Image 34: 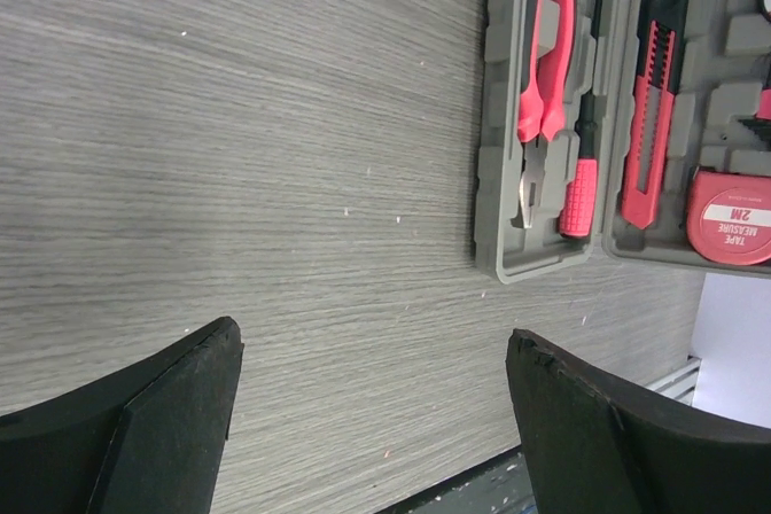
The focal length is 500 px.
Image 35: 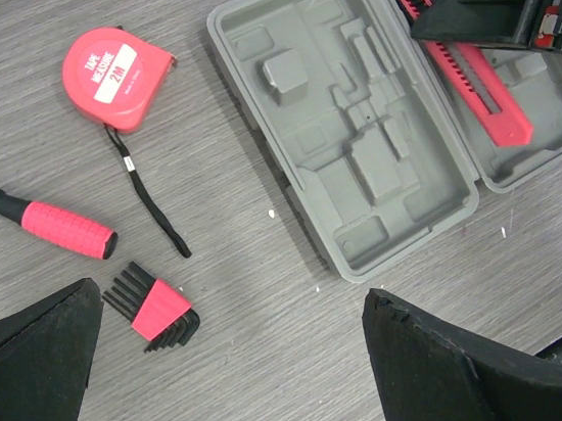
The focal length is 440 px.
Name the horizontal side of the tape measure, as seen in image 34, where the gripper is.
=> Left
